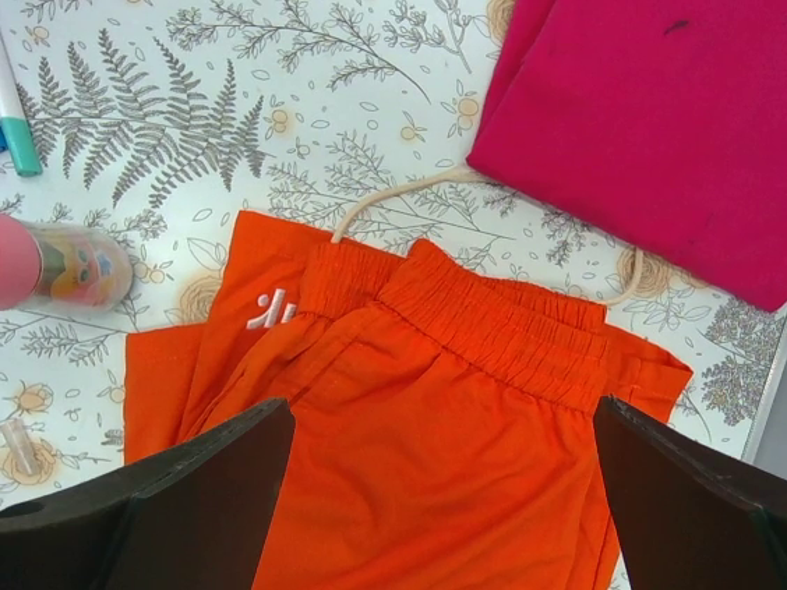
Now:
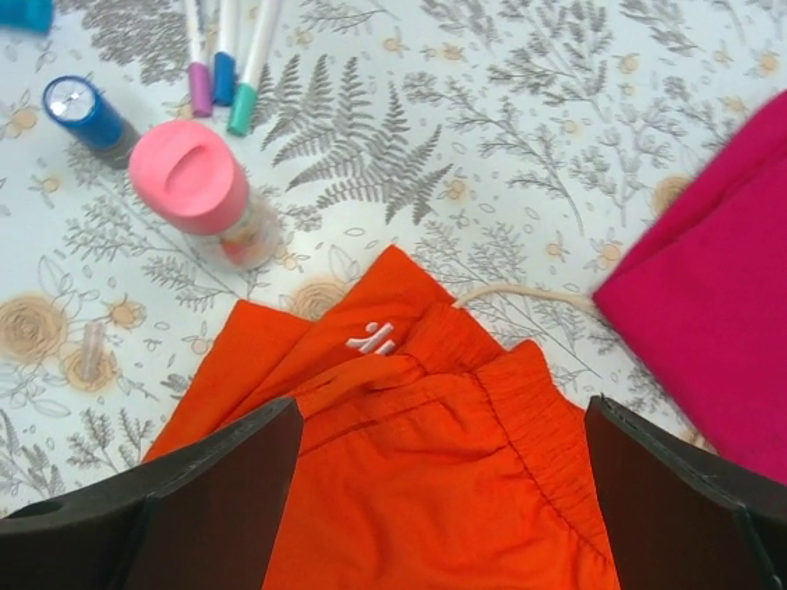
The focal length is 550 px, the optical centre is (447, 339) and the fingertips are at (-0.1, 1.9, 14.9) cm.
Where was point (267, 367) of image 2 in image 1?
[183, 385]
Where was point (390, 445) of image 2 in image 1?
[331, 403]
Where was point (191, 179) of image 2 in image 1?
out of view
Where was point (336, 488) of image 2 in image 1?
[303, 463]
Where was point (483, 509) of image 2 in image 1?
[445, 420]
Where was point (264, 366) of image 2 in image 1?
[179, 386]
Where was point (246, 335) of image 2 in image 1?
[148, 365]
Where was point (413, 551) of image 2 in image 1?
[397, 487]
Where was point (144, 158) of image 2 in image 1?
out of view
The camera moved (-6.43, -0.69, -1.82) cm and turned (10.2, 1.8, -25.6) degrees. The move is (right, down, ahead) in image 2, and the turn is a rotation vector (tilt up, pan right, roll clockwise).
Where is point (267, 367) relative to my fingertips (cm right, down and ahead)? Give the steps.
Same point in image 1: (183, 385)
Lens distortion: small
Corrected for the turn = (183, 385) rotated by (-10.2, -1.8, 25.6) degrees = (143, 356)
Shift in x = 143 - 267 = -124 px
Pixels from centre = 143 - 447 = -304 px
Depth = (focal length * move right - pixels from centre * move ahead) / shift = (550 * (-6.43) - (-304) * (-1.82)) / (-124) = (-3536.5 - 553.28) / (-124) = -4089.78 / (-124) = 33.0 cm
Right of the camera = (x - centre x) * depth / focal length = (267 - 447) * 33.0 / 550 = -10.8 cm
Down from the camera = (y - centre y) * depth / focal length = (367 - 339) * 33.0 / 550 = 1.7 cm
Offset = (right, down, depth) - fingertips = (-10.8, 1.7, 33.0) - (-0.1, 1.9, 14.9) = (-10.7, -0.2, 18.1) cm
Between the fingers? no
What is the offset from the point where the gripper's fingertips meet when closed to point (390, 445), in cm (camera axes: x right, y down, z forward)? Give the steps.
Same point in image 1: (331, 403)
Lens distortion: small
Corrected for the turn = (331, 403) rotated by (-10.2, -1.8, 25.6) degrees = (271, 439)
Shift in x = 271 - 390 = -119 px
Pixels from centre = 271 - 447 = -176 px
Depth = (focal length * move right - pixels from centre * move ahead) / shift = (550 * (-6.43) - (-176) * (-1.82)) / (-119) = (-3536.5 - 320.32) / (-119) = -3856.82 / (-119) = 32.4 cm
Right of the camera = (x - centre x) * depth / focal length = (390 - 447) * 32.4 / 550 = -3.4 cm
Down from the camera = (y - centre y) * depth / focal length = (445 - 339) * 32.4 / 550 = 6.2 cm
Offset = (right, down, depth) - fingertips = (-3.4, 6.2, 32.4) - (-0.1, 1.9, 14.9) = (-3.3, 4.3, 17.5) cm
Between the fingers? no
